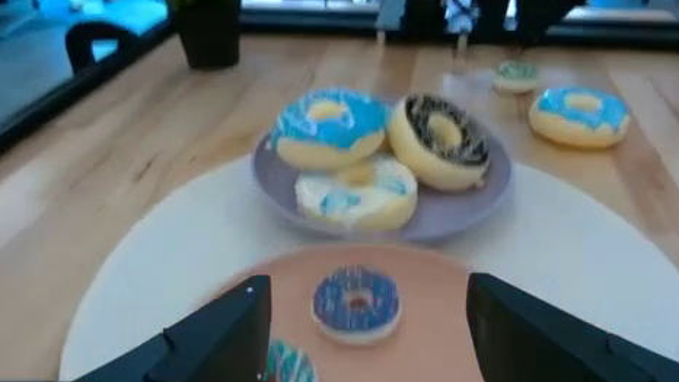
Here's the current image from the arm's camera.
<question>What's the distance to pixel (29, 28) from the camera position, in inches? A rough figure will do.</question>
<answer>135 inches</answer>
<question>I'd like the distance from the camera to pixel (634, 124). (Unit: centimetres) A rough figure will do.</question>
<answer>46 centimetres</answer>
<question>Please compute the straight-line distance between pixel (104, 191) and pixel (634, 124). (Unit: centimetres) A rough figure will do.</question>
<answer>48 centimetres</answer>
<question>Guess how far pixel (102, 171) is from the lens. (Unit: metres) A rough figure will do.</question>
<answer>0.40 metres</answer>
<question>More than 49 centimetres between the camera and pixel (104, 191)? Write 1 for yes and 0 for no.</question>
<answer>0</answer>
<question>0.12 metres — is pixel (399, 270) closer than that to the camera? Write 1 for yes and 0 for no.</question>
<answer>0</answer>
